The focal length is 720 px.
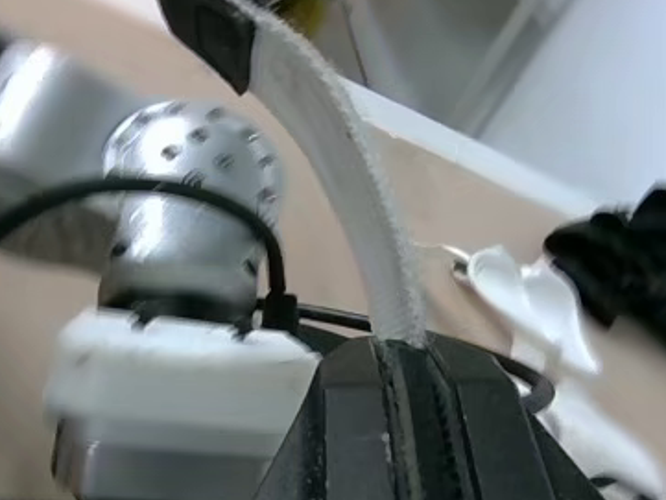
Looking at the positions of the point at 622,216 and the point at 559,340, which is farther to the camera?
the point at 622,216

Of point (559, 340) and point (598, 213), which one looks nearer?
point (559, 340)

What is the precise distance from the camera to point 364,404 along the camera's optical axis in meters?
0.071

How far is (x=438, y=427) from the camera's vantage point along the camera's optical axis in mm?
70

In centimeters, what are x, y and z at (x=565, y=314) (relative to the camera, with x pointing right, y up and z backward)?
(14.2, -4.0, -44.5)

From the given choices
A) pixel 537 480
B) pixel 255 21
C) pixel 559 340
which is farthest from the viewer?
pixel 559 340

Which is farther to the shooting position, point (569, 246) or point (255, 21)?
point (569, 246)

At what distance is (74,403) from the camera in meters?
0.130

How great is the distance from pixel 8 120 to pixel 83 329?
4.25 inches

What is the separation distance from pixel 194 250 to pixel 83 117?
5.8cm

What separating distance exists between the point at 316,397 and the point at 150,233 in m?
0.149

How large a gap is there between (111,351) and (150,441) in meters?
0.018

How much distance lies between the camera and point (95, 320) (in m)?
0.142

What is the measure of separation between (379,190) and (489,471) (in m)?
0.040

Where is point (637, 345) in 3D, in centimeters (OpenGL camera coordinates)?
(26.1, -8.3, -61.9)

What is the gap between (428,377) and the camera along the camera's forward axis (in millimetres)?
77

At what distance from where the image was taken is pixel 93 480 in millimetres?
134

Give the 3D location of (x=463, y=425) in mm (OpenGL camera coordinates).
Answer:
(13, -17, -69)

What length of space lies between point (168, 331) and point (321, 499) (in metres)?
0.088

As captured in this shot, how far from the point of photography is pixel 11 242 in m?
0.228

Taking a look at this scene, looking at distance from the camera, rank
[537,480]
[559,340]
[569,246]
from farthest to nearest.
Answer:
[569,246]
[559,340]
[537,480]

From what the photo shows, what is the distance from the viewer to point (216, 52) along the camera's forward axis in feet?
0.385

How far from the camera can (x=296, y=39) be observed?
0.334 feet
